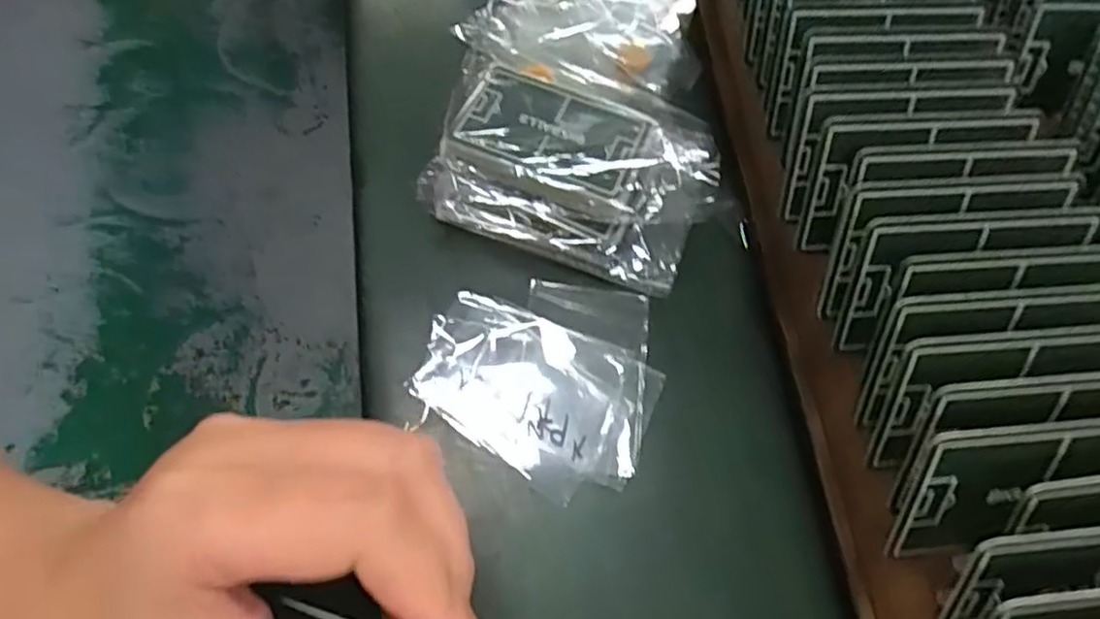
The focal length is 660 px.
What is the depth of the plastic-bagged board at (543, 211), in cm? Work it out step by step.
Edges: (443, 120), (709, 215)
Real span ~ 13.7 cm
Span in pixels = sqrt((709 - 443)**2 + (215 - 120)**2) = 282 px
Distance = focal length * real span / span in pixels = 660 * 13.7 / 282 = 32.1 cm
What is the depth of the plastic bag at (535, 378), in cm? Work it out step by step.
Edges: (405, 385), (663, 385)
Real span ~ 11.6 cm
Span in pixels = 663 - 405 = 258 px
Distance = focal length * real span / span in pixels = 660 * 11.6 / 258 = 29.7 cm
